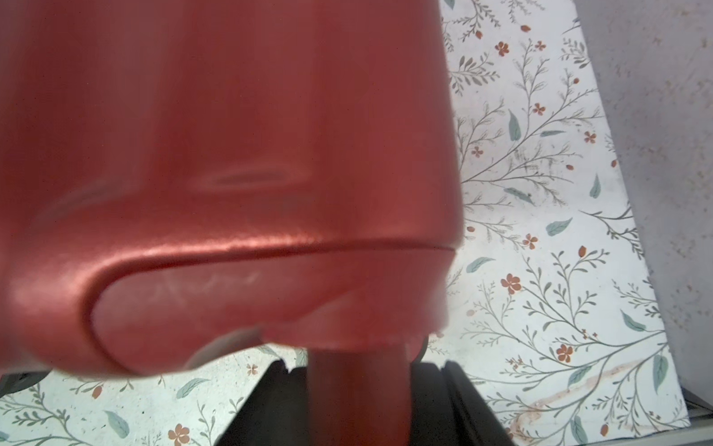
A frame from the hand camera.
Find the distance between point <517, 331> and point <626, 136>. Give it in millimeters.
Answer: Best guess: 259 millimeters.
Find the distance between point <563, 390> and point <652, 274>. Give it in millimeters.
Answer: Best guess: 170 millimeters.
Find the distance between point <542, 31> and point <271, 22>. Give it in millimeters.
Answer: Best guess: 404 millimeters.
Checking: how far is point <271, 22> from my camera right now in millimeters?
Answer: Approximately 64 millimeters.
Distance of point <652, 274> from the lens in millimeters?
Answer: I'd say 333 millimeters.
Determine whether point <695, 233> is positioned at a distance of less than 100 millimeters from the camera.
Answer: nope
